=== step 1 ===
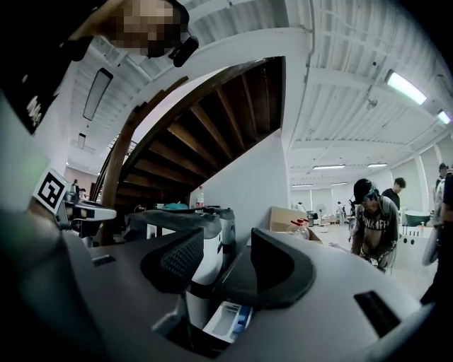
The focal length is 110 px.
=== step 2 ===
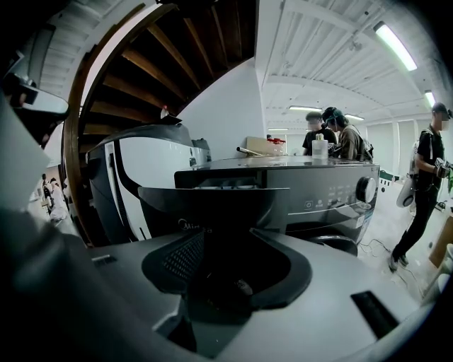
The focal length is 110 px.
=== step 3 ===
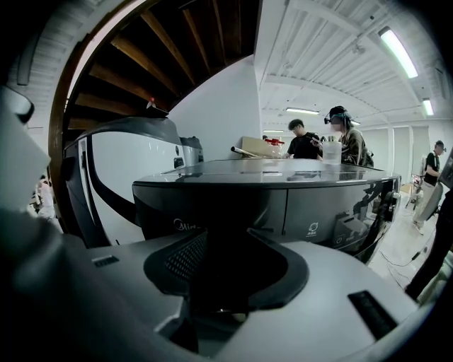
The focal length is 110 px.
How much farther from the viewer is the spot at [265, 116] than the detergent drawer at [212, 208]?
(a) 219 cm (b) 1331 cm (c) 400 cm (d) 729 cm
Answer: c
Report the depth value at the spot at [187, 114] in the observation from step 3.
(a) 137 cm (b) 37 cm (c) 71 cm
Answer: a
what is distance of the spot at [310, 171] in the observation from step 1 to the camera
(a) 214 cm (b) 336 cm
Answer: b
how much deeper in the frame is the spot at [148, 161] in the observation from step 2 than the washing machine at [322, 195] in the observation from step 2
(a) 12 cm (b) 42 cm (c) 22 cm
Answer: c
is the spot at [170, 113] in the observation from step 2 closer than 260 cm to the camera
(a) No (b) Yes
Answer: b
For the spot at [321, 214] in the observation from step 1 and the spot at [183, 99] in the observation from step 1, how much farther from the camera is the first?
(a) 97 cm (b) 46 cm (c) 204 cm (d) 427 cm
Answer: d
